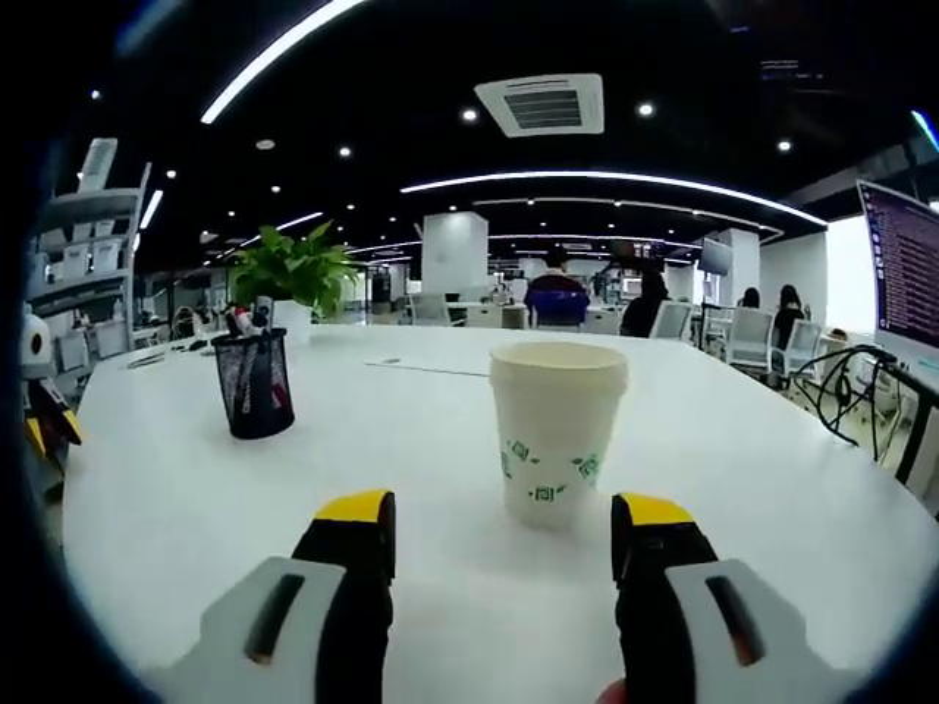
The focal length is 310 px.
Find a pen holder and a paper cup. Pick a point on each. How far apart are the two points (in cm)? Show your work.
Pen holder: at (253, 363), depth ≈ 22.2 cm
Paper cup: at (555, 389), depth ≈ 13.1 cm
Gap across the image ≈ 24.9 cm
Depth gap = 22.2 − 13.1 = 9.1 cm
Total distance = √(gap across the image² + depth gap²) = √(24.9² + 9.1²) = 26.5 cm
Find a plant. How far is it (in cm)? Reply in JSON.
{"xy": [304, 270], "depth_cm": 64.4}
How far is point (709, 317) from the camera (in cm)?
299.0
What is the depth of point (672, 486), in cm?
18.2
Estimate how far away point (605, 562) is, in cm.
12.5
